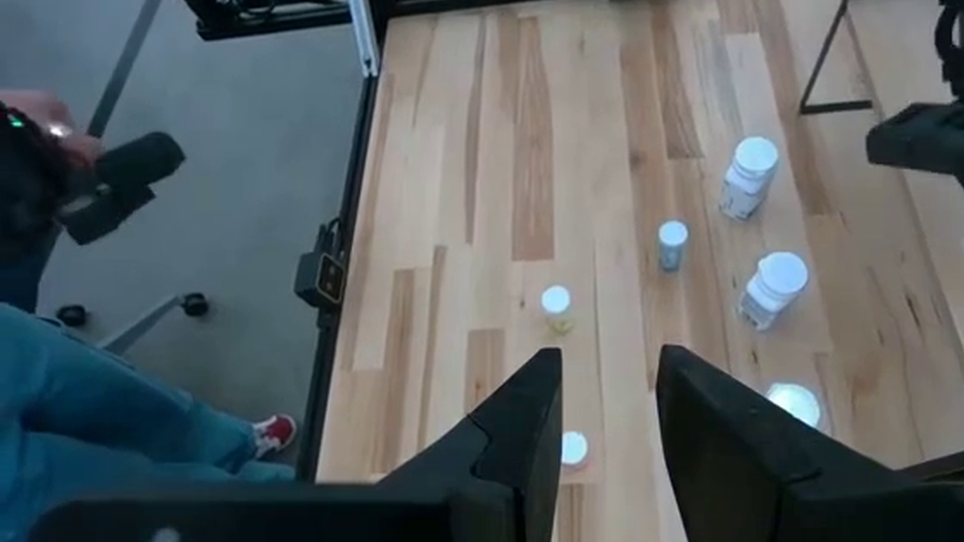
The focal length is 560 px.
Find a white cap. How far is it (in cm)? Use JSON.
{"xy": [557, 297], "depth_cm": 51.4}
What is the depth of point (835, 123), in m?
0.633
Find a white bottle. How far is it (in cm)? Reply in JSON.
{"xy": [780, 280], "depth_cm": 47.1}
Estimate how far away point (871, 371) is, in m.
0.511
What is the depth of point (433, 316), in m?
0.590
